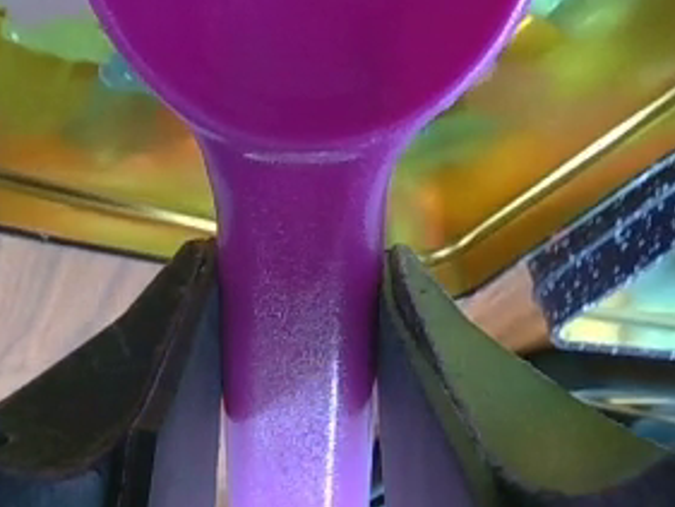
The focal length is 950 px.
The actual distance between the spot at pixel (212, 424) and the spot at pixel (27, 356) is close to 23 cm.
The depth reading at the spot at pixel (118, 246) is 19 cm.
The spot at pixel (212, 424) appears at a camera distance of 11 cm.
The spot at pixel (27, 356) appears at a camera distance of 32 cm.
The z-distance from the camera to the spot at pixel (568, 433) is 8 cm.
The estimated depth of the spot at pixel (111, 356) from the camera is 10 cm.
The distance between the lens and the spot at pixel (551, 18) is 19 cm.
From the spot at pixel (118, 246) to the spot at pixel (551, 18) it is 10 cm.
